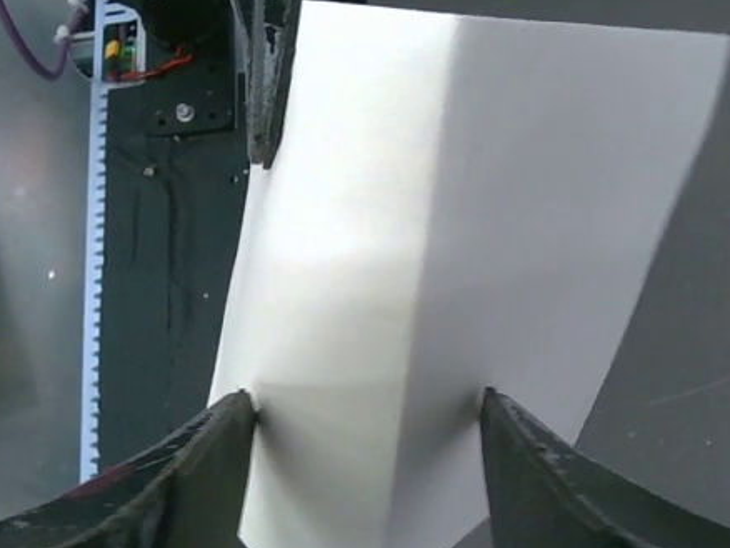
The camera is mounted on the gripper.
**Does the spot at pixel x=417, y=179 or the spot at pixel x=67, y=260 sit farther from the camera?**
the spot at pixel x=67, y=260

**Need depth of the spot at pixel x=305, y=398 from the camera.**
5.4 inches

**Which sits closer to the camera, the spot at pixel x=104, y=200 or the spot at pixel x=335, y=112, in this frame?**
the spot at pixel x=335, y=112

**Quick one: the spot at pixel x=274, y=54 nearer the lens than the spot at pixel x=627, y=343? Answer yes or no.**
yes

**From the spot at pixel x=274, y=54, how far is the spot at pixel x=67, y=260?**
16.9 inches

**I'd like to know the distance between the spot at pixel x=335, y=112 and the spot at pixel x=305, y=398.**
2.3 inches

